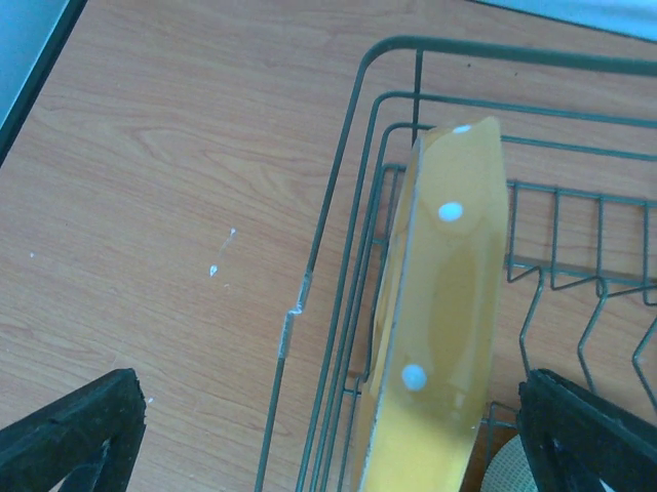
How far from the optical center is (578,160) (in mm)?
302

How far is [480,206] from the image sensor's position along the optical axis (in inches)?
5.01

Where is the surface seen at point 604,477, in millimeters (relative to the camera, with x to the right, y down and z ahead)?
(46, 38, 66)

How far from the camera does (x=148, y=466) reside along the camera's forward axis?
0.955 feet

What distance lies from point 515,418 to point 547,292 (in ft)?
0.297

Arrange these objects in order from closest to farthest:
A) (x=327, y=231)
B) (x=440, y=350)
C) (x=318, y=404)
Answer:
(x=440, y=350) → (x=318, y=404) → (x=327, y=231)

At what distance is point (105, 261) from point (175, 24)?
224mm

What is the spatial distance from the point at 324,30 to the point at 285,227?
17.9cm

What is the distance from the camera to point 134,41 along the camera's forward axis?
14.37 inches

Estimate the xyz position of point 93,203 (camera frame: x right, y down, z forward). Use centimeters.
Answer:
(-19.6, -3.7, 33.7)

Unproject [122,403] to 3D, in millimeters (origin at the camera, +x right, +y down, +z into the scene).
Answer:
(-44, 34, 87)

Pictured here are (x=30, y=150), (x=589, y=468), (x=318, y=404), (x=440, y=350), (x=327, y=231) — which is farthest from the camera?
(x=30, y=150)

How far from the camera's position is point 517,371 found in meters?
0.278

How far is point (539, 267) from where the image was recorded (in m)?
0.288

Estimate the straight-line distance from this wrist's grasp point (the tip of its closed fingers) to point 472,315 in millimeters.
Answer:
52

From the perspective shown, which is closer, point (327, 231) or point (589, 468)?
point (589, 468)

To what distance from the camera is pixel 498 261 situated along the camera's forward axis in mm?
123

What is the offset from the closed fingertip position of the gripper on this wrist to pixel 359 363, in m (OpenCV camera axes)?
(0.024, 0.049, 0.195)

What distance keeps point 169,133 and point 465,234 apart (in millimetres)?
295

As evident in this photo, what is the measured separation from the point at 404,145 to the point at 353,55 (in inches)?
3.64

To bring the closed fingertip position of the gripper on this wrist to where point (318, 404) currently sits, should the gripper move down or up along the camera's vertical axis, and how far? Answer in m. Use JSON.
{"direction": "down", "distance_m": 0.078}

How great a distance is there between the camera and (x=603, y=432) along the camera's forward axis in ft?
0.214

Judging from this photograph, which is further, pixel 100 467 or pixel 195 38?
pixel 195 38

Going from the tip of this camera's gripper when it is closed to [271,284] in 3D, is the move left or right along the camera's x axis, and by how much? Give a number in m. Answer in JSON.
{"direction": "left", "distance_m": 0.042}

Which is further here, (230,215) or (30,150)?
(30,150)

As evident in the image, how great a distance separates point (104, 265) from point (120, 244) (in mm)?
22

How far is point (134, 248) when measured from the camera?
12.82 inches
